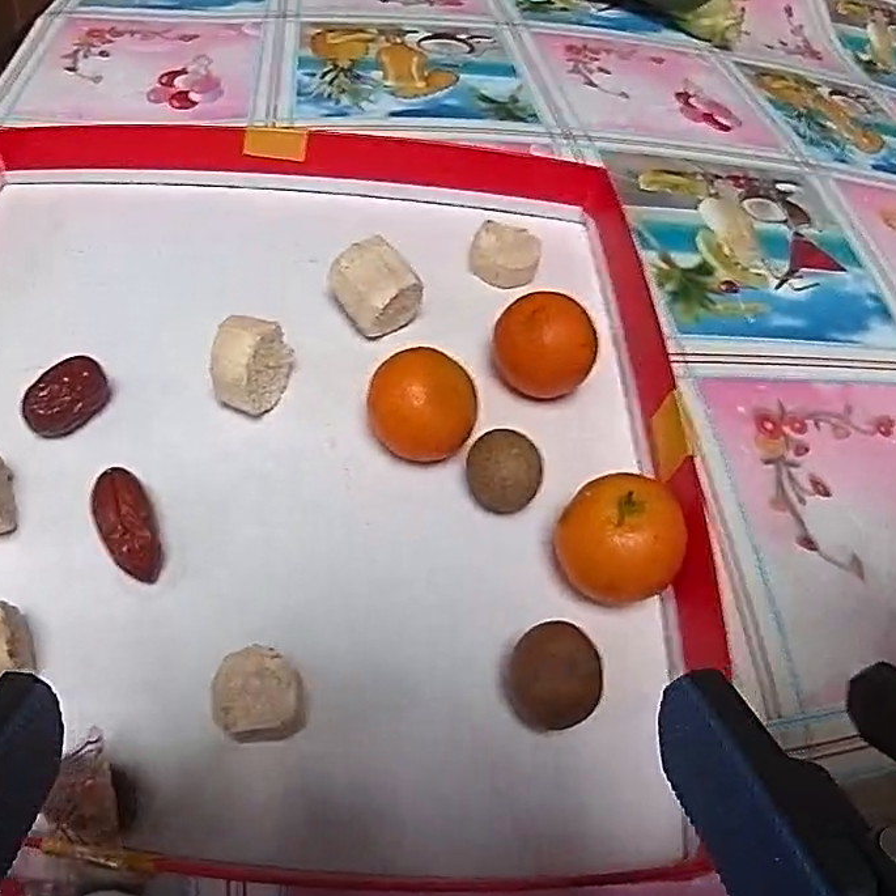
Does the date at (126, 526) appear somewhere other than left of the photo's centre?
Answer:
No.
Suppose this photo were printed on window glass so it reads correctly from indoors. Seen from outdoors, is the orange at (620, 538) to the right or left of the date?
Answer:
Left.
